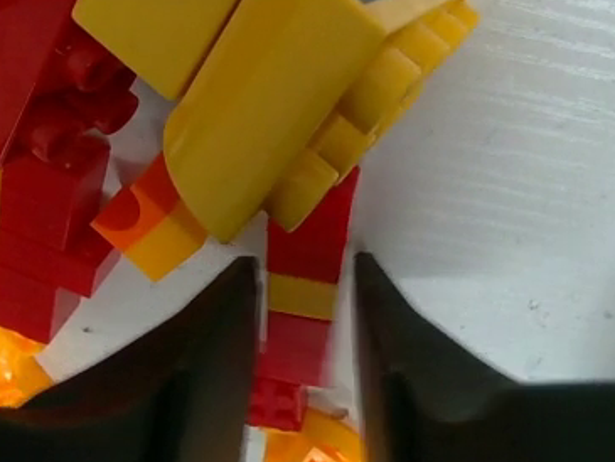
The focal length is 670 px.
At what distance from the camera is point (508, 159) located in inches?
5.13

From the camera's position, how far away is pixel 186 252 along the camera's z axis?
0.140m

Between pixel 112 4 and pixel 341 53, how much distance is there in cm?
4.0

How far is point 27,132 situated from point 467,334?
0.340 feet

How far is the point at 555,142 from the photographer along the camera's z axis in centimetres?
12.6

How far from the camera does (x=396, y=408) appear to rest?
0.219 ft

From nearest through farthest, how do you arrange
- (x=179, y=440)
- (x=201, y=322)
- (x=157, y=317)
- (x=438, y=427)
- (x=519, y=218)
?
(x=438, y=427), (x=179, y=440), (x=201, y=322), (x=519, y=218), (x=157, y=317)

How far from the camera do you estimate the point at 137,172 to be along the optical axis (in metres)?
0.149

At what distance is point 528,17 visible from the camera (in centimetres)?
11.5

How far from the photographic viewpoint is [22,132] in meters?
0.107

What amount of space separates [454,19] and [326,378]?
9.2 centimetres

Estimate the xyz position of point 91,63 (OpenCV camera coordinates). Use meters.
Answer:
(-0.033, -0.025, 0.100)

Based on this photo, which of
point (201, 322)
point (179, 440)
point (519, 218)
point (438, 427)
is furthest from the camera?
point (519, 218)

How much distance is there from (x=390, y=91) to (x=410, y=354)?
0.037 m

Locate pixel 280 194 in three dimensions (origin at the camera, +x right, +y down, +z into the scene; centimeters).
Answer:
(-0.3, -0.4, 7.6)

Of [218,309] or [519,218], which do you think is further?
[519,218]

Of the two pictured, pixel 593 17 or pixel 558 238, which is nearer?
pixel 593 17

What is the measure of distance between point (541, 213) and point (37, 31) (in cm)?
9.9

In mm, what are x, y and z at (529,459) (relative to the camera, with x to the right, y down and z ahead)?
(11, 11, 32)

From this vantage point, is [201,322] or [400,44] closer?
[400,44]

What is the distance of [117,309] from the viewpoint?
0.572ft

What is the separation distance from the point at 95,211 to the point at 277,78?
0.095m

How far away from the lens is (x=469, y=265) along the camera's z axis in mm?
146
